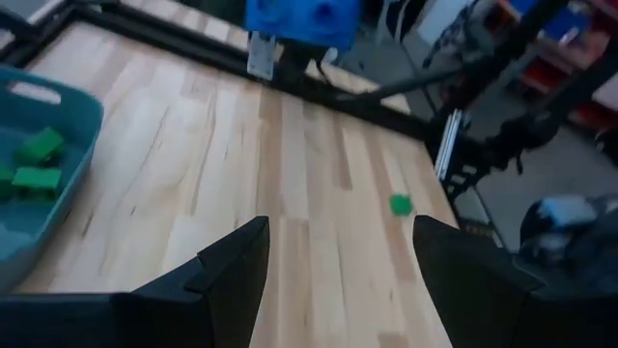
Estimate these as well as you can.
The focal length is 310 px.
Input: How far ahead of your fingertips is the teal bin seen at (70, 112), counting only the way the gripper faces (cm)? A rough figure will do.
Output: That'd be 24 centimeters.
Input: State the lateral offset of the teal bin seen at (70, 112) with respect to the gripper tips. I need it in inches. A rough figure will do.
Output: 11 inches to the left, approximately.
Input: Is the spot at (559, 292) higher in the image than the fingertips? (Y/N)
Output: N.
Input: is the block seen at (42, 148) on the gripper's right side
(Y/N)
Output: N.
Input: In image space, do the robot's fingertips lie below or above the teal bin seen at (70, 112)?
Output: In the shot, the robot's fingertips are below the teal bin seen at (70, 112).
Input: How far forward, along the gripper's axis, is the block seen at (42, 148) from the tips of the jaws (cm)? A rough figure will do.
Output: 21 centimeters more.
